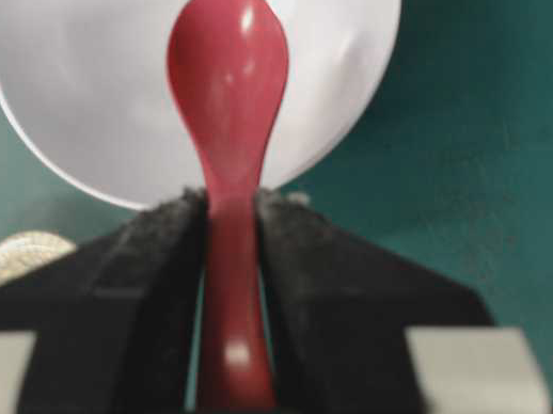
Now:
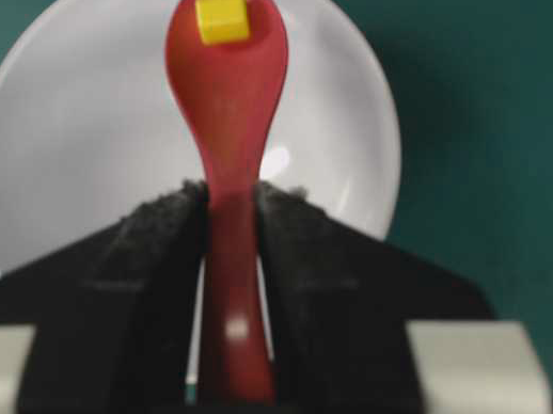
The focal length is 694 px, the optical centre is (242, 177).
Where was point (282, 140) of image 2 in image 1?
out of view
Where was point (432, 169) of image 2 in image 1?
[441, 19]
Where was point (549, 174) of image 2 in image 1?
out of view
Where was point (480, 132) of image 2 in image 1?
out of view
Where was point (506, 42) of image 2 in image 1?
out of view
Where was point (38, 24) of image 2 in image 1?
out of view
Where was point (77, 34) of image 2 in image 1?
out of view
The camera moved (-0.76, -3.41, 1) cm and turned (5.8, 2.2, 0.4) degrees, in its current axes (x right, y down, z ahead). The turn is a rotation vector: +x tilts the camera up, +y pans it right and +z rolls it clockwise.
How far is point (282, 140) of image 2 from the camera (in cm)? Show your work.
Match in image 1: out of view, so can't triangulate
Estimated depth ≈ 28.5 cm
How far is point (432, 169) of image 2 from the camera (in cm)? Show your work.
Match in image 1: (441, 19)
Lens distortion: small
With the camera's turn undone = (441, 19) rotated by (-5.8, -2.2, -0.4) degrees = (408, 91)
Shift in y = 91 − 169 = -78 px
Pixels from centre = 91 − 177 = -86 px
Depth = (focal length × move down − pixels from centre × move ahead) / shift = (694 × (-3.41) − (-86) × 1) / (-78) = (-2366.54 − (-86)) / (-78) = -2280.54 / (-78) = 29.2 cm
